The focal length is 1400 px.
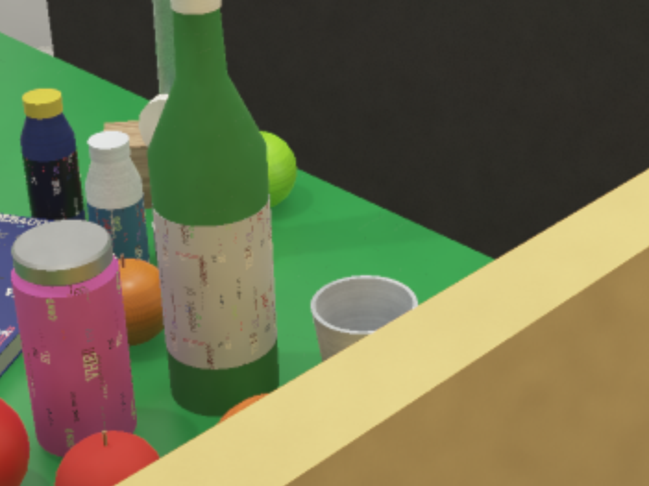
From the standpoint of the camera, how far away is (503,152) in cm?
153.2

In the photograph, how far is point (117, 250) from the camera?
3.622ft

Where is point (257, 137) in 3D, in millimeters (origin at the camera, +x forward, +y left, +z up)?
(903, 42, 68)

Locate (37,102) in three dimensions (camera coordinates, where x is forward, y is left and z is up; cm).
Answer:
(114.3, 22.7, 11.3)

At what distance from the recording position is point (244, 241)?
91.3cm

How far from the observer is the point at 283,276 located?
112.9 cm

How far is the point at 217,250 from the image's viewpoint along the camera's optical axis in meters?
0.91

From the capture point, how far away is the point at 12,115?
1403mm

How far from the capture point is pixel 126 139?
3.540ft

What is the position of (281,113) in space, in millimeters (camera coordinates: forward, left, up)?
(1798, 54, 165)

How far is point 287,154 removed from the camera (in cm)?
120.1

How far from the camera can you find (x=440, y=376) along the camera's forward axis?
25.2 cm
